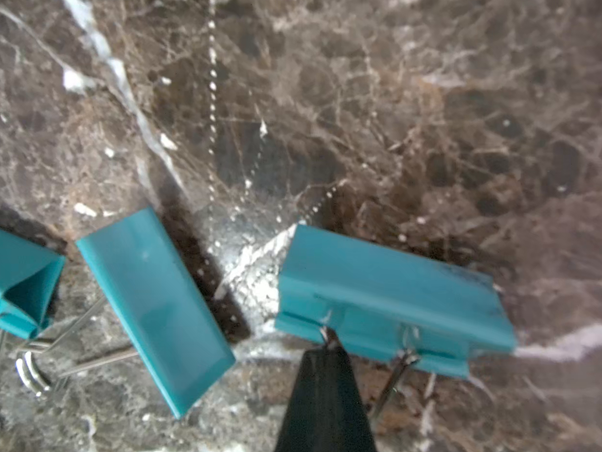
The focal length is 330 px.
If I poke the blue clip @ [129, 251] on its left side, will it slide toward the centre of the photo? yes
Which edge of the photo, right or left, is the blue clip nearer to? left
